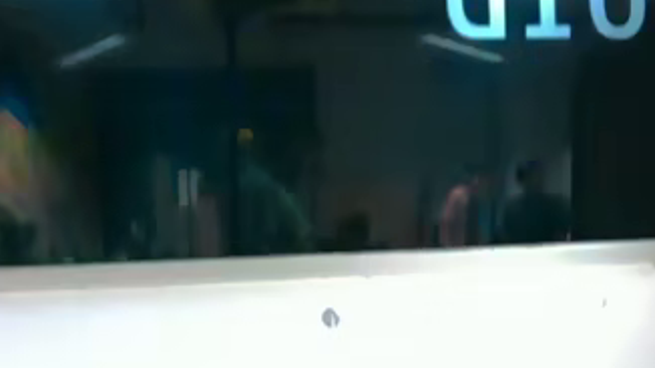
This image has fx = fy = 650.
Prompt: If I'm looking through this camera, how far away is the point at (234, 186) (meters)? Roughly is fine. Number only.
Response: 0.67

Prompt: I need the actual distance from the point at (63, 222) to the point at (537, 210), not the on-screen one. I need it in meters. Roughly is fine. Number only.
Response: 0.48

Prompt: distance from camera to the point at (537, 210) (meters)? Roughly is fine. Number only.
Response: 0.66

Prompt: Give me the range from the camera to the point at (422, 204). I need it in meters. Roughly is fine. Number only.
Response: 0.66

Prompt: The point at (449, 91) — depth (meters)? Roughly is fine. Number only.
Response: 0.67

Prompt: Tell me the distance between the camera and the point at (432, 216). I need it in meters. Roughly is fine. Number only.
Response: 0.66

